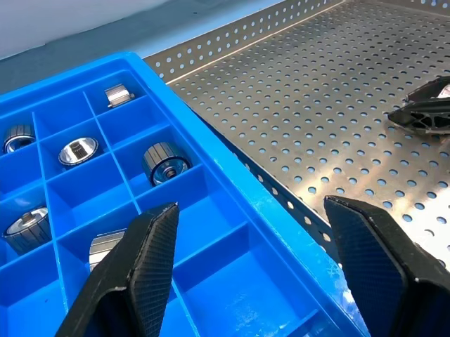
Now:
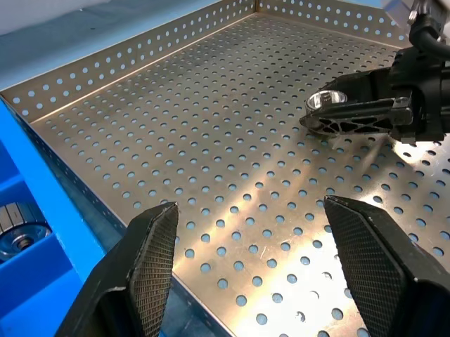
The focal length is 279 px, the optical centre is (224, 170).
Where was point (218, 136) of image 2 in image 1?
[318, 109]
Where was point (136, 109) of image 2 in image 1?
[241, 82]
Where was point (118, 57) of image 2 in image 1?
[226, 36]
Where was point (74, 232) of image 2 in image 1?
[230, 158]
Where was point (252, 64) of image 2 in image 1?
[350, 47]
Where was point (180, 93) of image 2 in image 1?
[280, 71]
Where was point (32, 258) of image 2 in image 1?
[186, 180]
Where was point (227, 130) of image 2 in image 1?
[327, 105]
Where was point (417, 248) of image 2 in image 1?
on the gripper
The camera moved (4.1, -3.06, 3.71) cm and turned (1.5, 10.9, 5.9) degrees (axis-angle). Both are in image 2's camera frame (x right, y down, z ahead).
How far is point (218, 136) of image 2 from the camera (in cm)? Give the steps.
In image 1: (318, 109)
Lens distortion: small
Corrected for the turn = (318, 109) rotated by (-1.5, -10.9, -5.9) degrees = (256, 113)
Shift in x = 256 - 218 = 38 px
Pixels from centre = 256 - 224 = 32 px
Depth = (focal length · move right - pixels from centre · move ahead) / shift = (279 · 4.1 - 32 · 3.71) / 38 = (1143.9 - 118.72) / 38 = 1025.18 / 38 = 27.0 cm
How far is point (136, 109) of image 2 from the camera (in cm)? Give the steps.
In image 1: (241, 82)
Lens distortion: small
Corrected for the turn = (241, 82) rotated by (-1.5, -10.9, -5.9) degrees = (179, 91)
Shift in x = 179 - 136 = 43 px
Pixels from centre = 179 - 224 = -45 px
Depth = (focal length · move right - pixels from centre · move ahead) / shift = (279 · 4.1 - (-45) · 3.71) / 43 = (1143.9 - (-166.95)) / 43 = 1310.85 / 43 = 30.5 cm
